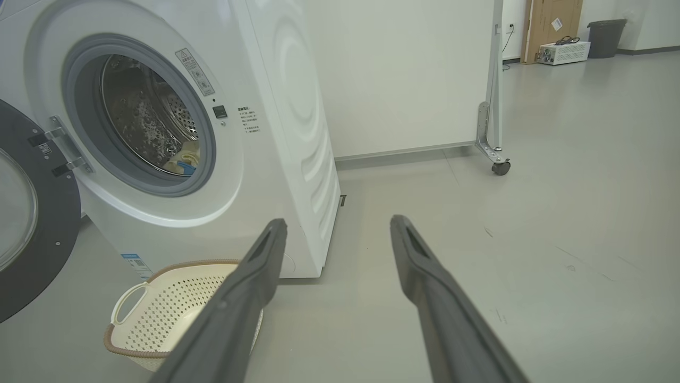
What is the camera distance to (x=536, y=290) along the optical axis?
1.871 ft

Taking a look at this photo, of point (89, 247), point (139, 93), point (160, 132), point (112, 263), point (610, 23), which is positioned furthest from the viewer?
point (610, 23)

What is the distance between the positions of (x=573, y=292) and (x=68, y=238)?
1.12 m

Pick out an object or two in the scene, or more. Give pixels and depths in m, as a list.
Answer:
- dark bin [604,38]: 2.152 m

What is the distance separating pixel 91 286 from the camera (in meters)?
0.85

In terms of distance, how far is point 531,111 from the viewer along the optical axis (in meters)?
1.47

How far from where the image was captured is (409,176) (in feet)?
3.64

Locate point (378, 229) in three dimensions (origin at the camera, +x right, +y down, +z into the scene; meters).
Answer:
(0.128, 0.129, 0.853)

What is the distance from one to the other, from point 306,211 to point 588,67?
2.84m

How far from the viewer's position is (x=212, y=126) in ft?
1.68

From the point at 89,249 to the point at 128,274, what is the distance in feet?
1.21

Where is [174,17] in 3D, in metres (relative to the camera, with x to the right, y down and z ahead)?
(-0.258, -0.270, 0.400)

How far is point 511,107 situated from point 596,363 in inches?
60.96

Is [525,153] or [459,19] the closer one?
[459,19]

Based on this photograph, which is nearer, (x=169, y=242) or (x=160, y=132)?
(x=169, y=242)

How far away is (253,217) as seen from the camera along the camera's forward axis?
1.941 ft

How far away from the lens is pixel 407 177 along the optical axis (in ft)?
3.63

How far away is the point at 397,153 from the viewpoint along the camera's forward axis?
1.19 metres
